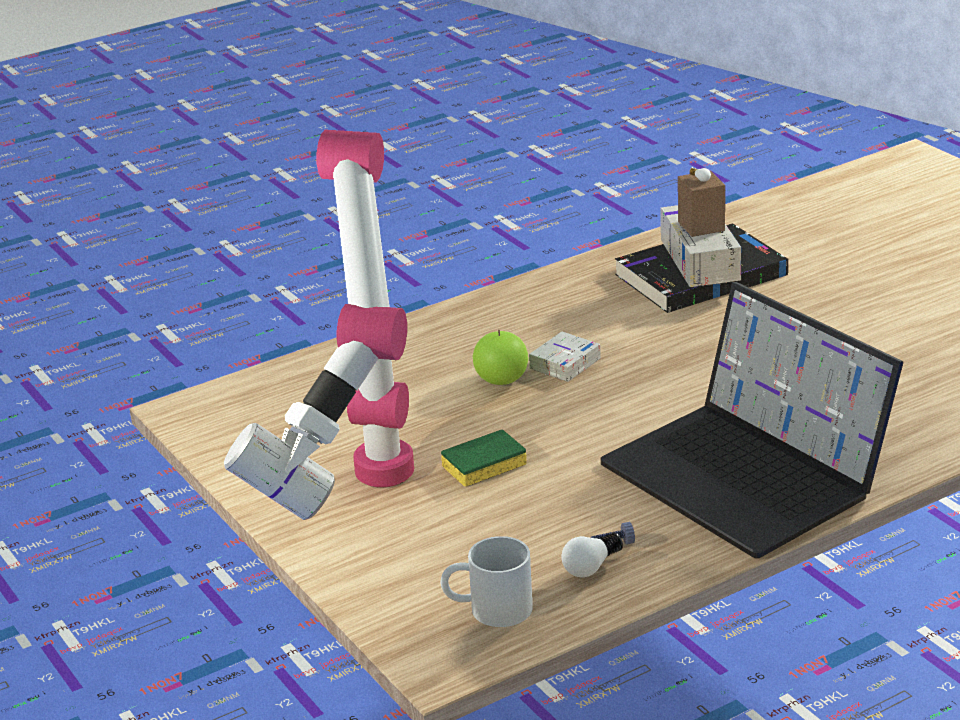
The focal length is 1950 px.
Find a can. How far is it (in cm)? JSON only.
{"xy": [270, 475], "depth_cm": 231.8}
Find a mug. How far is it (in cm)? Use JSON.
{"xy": [496, 581], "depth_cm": 240.1}
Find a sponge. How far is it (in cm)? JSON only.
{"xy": [483, 457], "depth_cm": 272.8}
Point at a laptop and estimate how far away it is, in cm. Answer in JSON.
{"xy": [771, 429], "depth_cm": 274.8}
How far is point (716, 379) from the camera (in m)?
2.821
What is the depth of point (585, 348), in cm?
297.7
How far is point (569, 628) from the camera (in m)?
2.426
